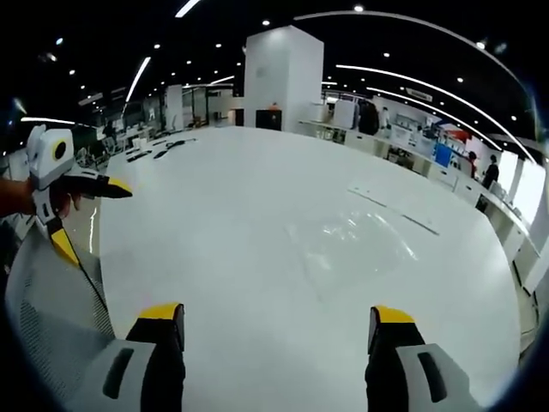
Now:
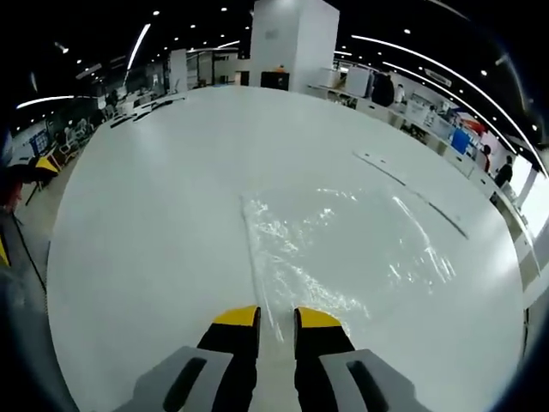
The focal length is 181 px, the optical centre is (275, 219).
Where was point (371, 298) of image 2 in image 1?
[367, 272]
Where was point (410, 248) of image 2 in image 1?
[390, 246]
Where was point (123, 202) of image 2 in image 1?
[184, 227]
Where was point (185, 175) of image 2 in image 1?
[232, 209]
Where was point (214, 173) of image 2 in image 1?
[254, 208]
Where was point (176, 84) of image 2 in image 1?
[173, 121]
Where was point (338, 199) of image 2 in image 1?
[339, 221]
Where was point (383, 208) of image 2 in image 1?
[369, 223]
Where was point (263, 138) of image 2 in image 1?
[280, 181]
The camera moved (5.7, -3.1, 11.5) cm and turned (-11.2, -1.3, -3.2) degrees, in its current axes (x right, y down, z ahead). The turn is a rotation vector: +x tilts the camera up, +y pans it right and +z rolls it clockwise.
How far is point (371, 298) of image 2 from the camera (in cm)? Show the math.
Match in image 1: (367, 272)
Lens distortion: too large to triangulate
Depth by eye ≈ 13.6 cm
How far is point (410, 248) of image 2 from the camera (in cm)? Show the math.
Match in image 1: (390, 246)
Lens distortion: too large to triangulate
Depth by eye ≈ 17.8 cm
